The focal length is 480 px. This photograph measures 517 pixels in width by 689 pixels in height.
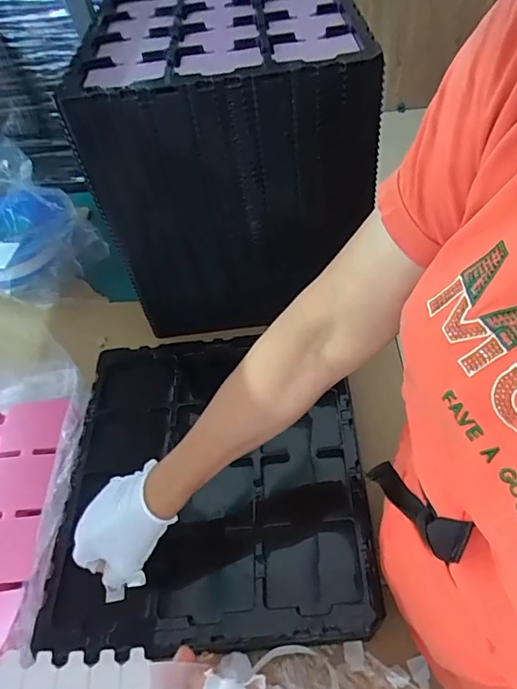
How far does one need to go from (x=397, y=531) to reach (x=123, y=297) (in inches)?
27.04

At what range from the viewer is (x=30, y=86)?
1.001 metres

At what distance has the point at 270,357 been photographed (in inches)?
15.26

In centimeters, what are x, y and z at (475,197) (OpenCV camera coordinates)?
(11.0, -7.3, 23.7)

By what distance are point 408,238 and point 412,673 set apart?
41.0 centimetres

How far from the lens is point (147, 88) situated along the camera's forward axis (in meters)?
0.493

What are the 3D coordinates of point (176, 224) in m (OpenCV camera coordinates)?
(-0.103, -0.150, 0.618)

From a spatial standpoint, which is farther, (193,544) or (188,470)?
(193,544)

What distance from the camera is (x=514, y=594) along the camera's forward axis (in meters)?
0.214

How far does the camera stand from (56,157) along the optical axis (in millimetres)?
1123

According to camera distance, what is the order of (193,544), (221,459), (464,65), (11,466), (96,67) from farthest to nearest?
(11,466) → (96,67) → (193,544) → (221,459) → (464,65)

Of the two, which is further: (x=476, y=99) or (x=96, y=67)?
(x=96, y=67)

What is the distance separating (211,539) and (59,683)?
8.19 inches

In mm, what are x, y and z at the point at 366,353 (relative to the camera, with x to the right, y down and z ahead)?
(85, 7, 370)

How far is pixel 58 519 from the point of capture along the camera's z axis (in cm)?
53.3

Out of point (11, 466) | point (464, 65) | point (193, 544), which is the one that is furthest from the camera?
point (11, 466)

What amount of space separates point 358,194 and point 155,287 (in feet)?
1.025

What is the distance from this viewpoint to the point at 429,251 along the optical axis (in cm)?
28.4

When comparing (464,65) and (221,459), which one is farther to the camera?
(221,459)

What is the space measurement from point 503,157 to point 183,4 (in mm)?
627

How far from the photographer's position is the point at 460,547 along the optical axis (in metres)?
0.260

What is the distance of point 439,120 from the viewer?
0.258 metres

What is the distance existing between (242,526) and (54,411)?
12.41 inches
